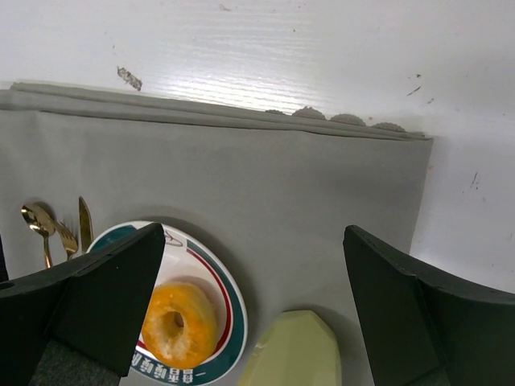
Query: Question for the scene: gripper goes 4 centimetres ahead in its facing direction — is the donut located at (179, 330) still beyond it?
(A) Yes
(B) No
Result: (B)
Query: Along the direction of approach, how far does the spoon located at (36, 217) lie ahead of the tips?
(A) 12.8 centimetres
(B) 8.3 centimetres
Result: (A)
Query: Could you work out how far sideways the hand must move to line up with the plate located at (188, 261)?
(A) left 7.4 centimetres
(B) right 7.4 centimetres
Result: (A)
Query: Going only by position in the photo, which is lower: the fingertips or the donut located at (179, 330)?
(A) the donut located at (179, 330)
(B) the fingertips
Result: (A)
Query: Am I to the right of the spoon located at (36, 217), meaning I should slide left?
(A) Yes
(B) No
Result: (A)
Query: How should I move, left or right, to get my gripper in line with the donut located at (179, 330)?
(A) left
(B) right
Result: (A)
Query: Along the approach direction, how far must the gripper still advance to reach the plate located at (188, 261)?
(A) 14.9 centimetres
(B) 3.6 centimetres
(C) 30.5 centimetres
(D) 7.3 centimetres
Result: (D)
